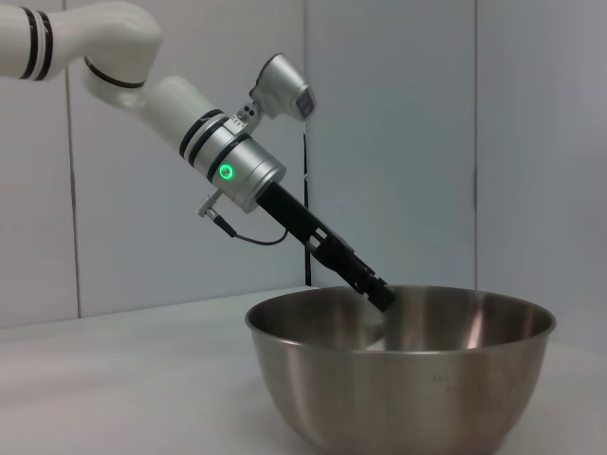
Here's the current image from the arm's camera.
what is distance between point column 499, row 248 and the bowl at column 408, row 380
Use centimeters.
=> 42.5 cm
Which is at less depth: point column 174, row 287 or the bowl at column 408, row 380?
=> the bowl at column 408, row 380
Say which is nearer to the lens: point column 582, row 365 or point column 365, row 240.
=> point column 582, row 365
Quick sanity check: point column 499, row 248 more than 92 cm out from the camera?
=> no
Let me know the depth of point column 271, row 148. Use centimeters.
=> 100.1 cm
